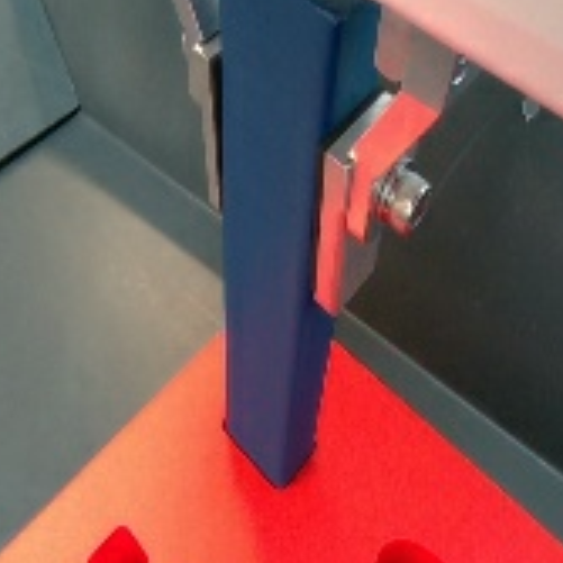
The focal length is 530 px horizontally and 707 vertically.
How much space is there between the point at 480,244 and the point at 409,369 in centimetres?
6.6

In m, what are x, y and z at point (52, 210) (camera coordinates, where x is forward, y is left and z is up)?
(0.368, 0.162, 0.037)

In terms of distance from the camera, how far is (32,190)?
0.380m

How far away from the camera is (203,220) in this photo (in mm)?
365

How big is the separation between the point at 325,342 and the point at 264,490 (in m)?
0.062

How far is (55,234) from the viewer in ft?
1.165

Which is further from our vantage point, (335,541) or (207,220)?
(207,220)

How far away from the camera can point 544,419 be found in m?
0.268

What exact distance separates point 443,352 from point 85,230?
239 mm

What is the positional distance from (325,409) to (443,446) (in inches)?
1.96

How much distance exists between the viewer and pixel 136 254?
0.346 meters

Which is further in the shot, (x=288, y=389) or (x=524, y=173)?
(x=524, y=173)

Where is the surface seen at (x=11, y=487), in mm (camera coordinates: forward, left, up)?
(253, 136, -78)

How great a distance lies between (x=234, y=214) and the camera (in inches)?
5.76

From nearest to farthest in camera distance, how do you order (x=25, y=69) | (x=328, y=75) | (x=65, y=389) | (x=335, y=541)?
1. (x=328, y=75)
2. (x=335, y=541)
3. (x=65, y=389)
4. (x=25, y=69)

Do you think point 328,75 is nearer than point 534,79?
No

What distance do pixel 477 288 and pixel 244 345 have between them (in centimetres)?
15.1

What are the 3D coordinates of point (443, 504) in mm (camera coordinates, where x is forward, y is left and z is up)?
(203, -63, -65)

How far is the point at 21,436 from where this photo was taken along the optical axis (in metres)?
0.269

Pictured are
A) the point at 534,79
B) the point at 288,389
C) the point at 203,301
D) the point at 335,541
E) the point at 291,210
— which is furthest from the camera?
the point at 203,301

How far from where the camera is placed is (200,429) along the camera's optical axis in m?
0.217

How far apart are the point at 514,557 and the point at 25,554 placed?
0.182 m

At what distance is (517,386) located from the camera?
27.2cm
